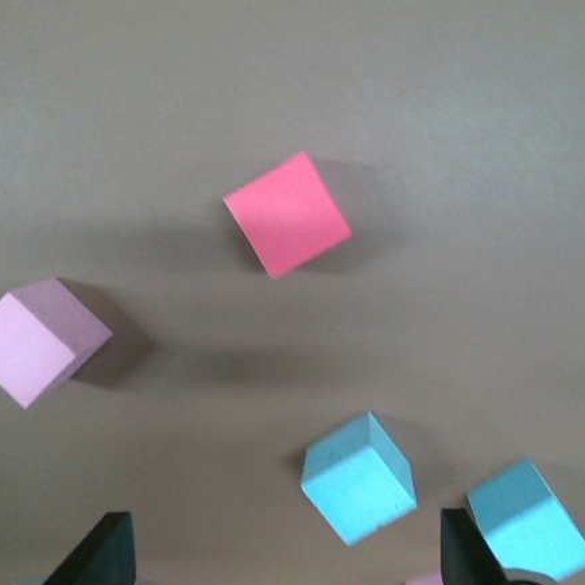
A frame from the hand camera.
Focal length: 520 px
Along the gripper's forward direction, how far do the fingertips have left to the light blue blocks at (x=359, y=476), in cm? 19.6
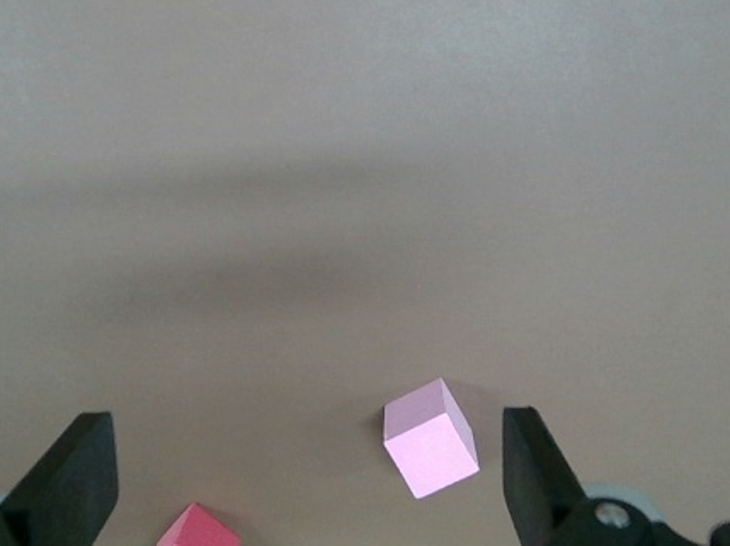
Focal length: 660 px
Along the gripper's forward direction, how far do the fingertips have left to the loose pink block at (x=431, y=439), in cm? 35.8
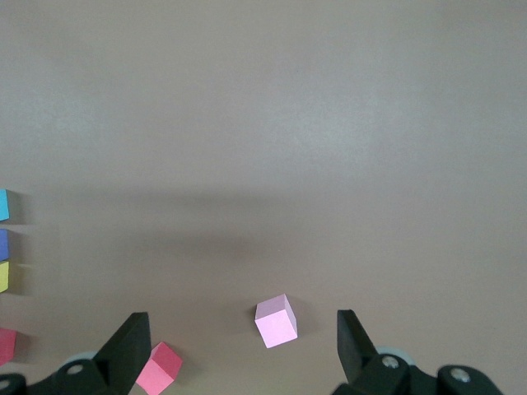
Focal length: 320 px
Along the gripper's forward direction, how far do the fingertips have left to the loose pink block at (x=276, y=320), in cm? 38.2
